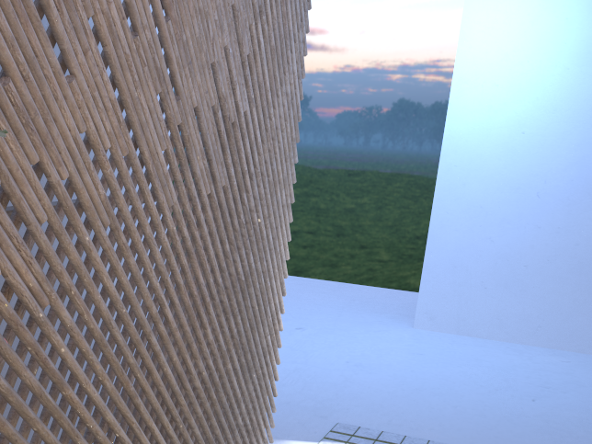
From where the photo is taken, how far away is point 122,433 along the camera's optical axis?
2551 mm

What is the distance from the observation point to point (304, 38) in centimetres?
475

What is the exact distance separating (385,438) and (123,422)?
301cm

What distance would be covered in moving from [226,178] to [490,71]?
5.92m

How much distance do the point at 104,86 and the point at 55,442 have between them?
39.9 inches

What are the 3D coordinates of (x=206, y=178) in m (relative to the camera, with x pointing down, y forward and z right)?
(-0.16, 3.26, -0.36)

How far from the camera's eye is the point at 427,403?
6.30 metres

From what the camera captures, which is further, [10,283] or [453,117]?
[453,117]

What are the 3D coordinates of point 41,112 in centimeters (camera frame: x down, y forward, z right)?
(-26, 202, -63)

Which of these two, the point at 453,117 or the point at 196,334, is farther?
the point at 453,117

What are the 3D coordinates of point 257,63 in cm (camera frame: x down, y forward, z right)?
(-68, 388, -18)

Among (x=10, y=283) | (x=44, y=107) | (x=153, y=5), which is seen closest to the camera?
(x=10, y=283)

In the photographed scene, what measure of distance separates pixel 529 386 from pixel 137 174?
5.45 m

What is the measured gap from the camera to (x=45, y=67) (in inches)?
80.0

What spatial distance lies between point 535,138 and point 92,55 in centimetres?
713

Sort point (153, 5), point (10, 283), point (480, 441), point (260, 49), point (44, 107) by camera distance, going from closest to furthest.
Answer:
point (10, 283), point (44, 107), point (153, 5), point (260, 49), point (480, 441)

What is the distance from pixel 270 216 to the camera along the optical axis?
14.4ft

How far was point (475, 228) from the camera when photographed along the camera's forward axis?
352 inches

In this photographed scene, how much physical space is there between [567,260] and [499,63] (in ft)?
6.95

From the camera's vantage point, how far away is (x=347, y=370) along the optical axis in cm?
709

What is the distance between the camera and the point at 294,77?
4630 mm

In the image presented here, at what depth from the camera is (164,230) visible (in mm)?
2833

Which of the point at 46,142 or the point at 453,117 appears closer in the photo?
the point at 46,142
